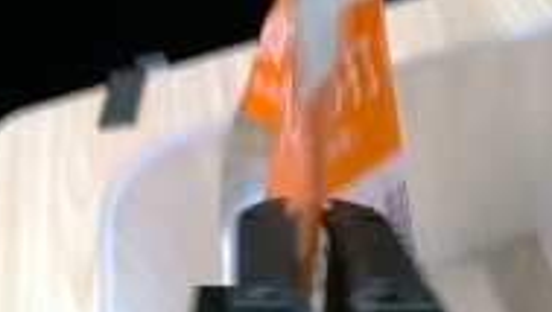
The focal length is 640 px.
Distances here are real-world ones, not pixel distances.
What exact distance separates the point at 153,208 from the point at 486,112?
0.353 ft

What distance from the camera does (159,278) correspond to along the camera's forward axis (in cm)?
18.9

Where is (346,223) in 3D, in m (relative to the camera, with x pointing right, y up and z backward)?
(0.011, -0.010, -0.097)

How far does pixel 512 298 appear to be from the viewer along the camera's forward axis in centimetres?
23.4

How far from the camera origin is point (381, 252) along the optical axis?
8.8 cm

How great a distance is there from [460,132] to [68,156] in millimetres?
215

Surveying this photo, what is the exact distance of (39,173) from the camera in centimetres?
33.4

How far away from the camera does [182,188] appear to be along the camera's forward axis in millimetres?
198

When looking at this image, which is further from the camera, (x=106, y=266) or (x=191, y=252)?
(x=191, y=252)

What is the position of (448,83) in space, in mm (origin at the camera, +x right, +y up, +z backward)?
(51, 21, -194)

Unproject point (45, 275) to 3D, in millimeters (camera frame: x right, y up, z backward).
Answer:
(-108, -56, -288)

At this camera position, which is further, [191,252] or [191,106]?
[191,106]

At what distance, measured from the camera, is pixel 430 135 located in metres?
0.206

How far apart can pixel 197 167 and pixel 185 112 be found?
15.0 centimetres

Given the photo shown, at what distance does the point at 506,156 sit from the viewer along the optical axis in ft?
0.714

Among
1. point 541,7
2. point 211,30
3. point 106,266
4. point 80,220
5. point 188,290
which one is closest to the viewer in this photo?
point 106,266

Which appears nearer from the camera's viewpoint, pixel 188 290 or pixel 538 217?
pixel 188 290

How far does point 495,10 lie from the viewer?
0.343 meters

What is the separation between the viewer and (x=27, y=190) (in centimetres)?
32.7

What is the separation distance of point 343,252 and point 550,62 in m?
0.136

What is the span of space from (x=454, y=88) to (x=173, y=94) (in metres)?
0.195

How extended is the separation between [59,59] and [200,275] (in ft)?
2.424

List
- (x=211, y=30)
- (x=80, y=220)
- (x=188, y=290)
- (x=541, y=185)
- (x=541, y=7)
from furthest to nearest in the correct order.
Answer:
(x=211, y=30), (x=541, y=7), (x=80, y=220), (x=541, y=185), (x=188, y=290)
